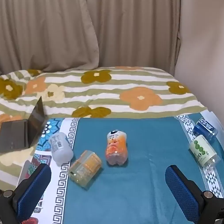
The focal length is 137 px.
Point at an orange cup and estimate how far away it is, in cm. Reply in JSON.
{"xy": [116, 149], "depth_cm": 34.0}
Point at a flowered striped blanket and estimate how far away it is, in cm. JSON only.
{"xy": [100, 90], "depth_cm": 98.3}
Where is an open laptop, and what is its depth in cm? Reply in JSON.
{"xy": [21, 132], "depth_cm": 72.3}
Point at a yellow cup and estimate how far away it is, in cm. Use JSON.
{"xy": [85, 168], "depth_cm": 30.5}
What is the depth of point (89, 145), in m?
0.420
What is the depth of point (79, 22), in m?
0.962
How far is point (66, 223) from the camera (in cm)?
25.1
